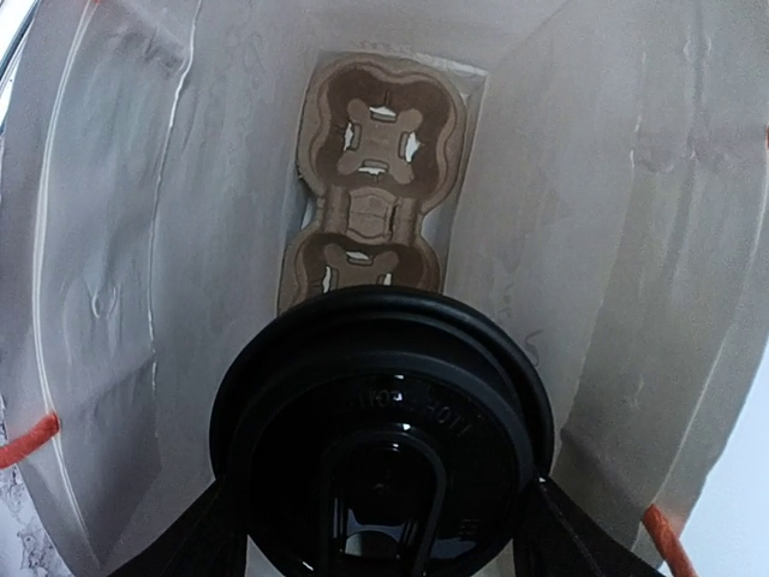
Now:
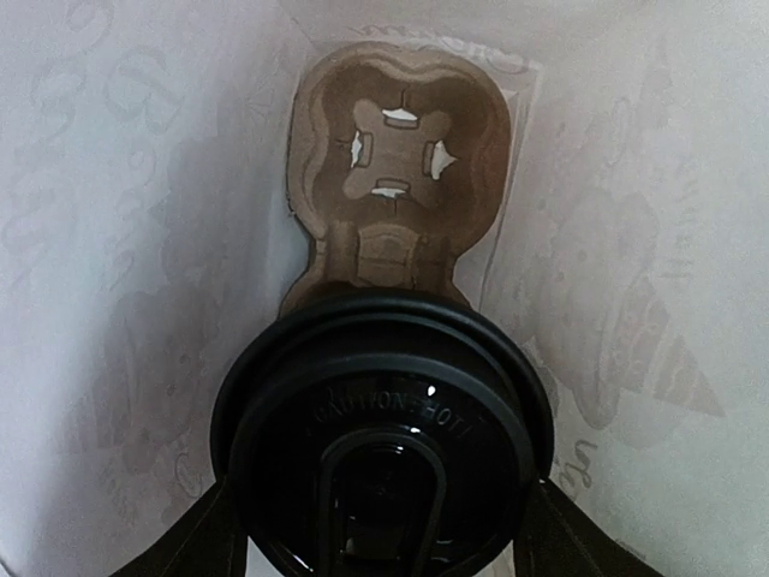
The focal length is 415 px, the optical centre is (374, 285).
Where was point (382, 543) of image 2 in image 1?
moved
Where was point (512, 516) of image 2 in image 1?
on the gripper
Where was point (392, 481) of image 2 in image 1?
moved
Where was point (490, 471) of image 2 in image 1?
moved
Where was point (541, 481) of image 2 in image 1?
on the gripper
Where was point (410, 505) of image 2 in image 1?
moved
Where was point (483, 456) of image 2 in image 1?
moved
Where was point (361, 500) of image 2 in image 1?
moved
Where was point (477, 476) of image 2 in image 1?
moved
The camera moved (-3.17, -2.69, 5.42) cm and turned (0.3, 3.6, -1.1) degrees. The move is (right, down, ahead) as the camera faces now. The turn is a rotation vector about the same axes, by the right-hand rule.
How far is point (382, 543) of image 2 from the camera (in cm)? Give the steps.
Match in image 1: it moved, so can't triangulate
Estimated depth ≈ 8.2 cm
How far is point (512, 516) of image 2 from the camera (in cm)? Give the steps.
Match in image 1: it moves with the camera, so can't triangulate
Estimated depth ≈ 8.2 cm
